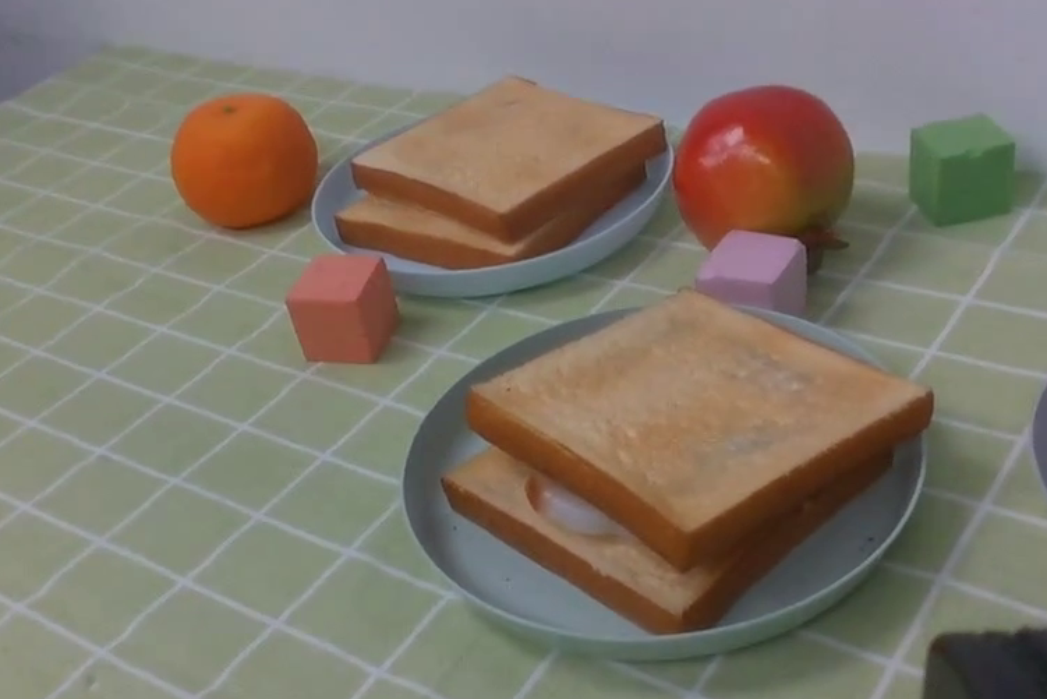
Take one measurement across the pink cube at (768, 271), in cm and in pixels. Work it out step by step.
True size ≈ 4.2 cm
Endpoints: (706, 260), (806, 279)
Size in pixels = √((806 − 706)² + (279 − 260)²) = 102 px
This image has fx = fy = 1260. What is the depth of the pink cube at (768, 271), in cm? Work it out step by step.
Distance from the camera = focal length × true size / size in pixels = 1260 × 4.2 / 102 = 51.9 cm
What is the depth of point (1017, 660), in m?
0.100
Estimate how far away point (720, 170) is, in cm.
54.0
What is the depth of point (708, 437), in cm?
41.8
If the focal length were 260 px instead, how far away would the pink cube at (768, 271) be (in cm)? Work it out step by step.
Distance from the camera = focal length × true size / size in pixels = 260 × 4.2 / 102 = 10.7 cm
